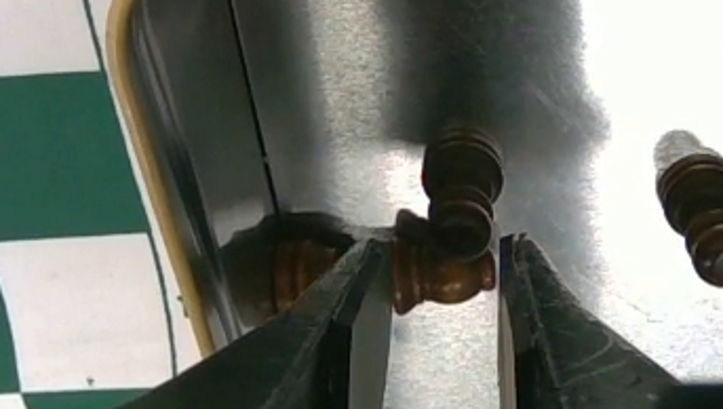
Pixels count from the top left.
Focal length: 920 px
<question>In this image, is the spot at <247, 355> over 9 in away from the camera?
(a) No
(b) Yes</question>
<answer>(a)</answer>
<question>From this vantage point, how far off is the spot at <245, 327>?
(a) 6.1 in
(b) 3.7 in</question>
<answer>(a)</answer>
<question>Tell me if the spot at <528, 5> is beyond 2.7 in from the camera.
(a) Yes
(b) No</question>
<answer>(a)</answer>
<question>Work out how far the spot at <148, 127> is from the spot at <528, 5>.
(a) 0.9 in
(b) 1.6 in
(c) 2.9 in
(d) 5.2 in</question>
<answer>(c)</answer>
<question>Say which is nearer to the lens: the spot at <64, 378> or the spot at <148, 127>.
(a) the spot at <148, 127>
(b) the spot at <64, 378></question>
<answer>(a)</answer>
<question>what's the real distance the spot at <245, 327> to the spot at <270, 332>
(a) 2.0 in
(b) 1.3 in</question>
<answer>(a)</answer>
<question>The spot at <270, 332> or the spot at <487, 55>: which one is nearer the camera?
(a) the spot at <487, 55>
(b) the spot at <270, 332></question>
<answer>(b)</answer>
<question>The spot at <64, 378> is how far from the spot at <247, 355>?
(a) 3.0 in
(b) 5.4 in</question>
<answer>(b)</answer>
